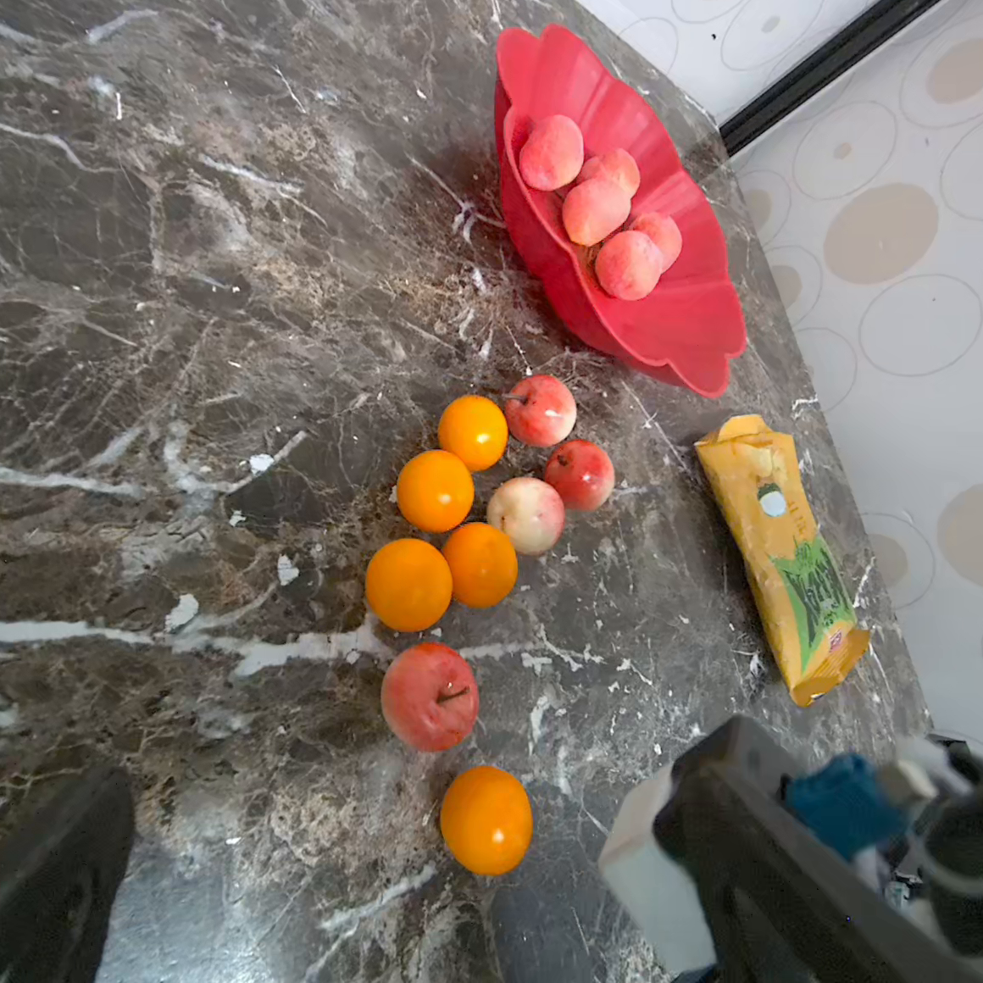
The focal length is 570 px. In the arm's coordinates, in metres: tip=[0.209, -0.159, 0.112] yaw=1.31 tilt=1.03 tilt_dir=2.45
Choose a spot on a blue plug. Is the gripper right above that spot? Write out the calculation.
Blue plug: pixel (835, 802)
Spot straight below the gripper: (207, 773)
Offset right in the image: about 0.089 m
Offset up in the image: about -0.003 m
Image right, in the arm's axes = (cos(yaw), sin(yaw)) = (cos(1.31), sin(1.31)) = (0.258, 0.966)
Image up, in the arm's axes = (-sin(yaw), cos(yaw)) = (-0.966, 0.258)
Move = offset right * image right + offset up * image up = 0.089 * (0.258, 0.966) + (-0.003) * (-0.966, 0.258) = (0.026, 0.085) m
Target = tip + move = (0.209, -0.159) + (0.026, 0.085) = (0.235, -0.074) m
Distance to move = sqrt(0.026^2 + 0.085^2) = 0.089 m
Lined up (within 0.02 m)? 0.089 >= 0.02, so no
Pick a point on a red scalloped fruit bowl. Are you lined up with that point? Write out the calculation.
Red scalloped fruit bowl: pixel (683, 319)
Spot straight below the gripper: (207, 773)
Offset right in the image: about 0.308 m
Offset up in the image: about 0.283 m
Image right, in the arm's axes = (cos(yaw), sin(yaw)) = (cos(1.31), sin(1.31)) = (0.258, 0.966)
Image up, in the arm's axes = (-sin(yaw), cos(yaw)) = (-0.966, 0.258)
Move = offset right * image right + offset up * image up = 0.308 * (0.258, 0.966) + 0.283 * (-0.966, 0.258) = (-0.194, 0.371) m
Target = tip + move = (0.209, -0.159) + (-0.194, 0.371) = (0.015, 0.212) m
Distance to move = sqrt((-0.194)^2 + 0.371^2) = 0.419 m
Lined up (within 0.02 m)? 0.419 >= 0.02, so no
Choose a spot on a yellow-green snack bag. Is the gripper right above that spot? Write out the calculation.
Yellow-green snack bag: pixel (780, 557)
Spot straight below the gripper: (207, 773)
Offset right in the image: about 0.385 m
Offset up in the image: about 0.123 m
Image right, in the arm's axes = (cos(yaw), sin(yaw)) = (cos(1.31), sin(1.31)) = (0.258, 0.966)
Image up, in the arm's axes = (-sin(yaw), cos(yaw)) = (-0.966, 0.258)
Move = offset right * image right + offset up * image up = 0.385 * (0.258, 0.966) + 0.123 * (-0.966, 0.258) = (-0.019, 0.404) m
Target = tip + move = (0.209, -0.159) + (-0.019, 0.404) = (0.190, 0.245) m
Distance to move = sqrt((-0.019)^2 + 0.404^2) = 0.404 m
Lined up (within 0.02 m)? 0.404 >= 0.02, so no
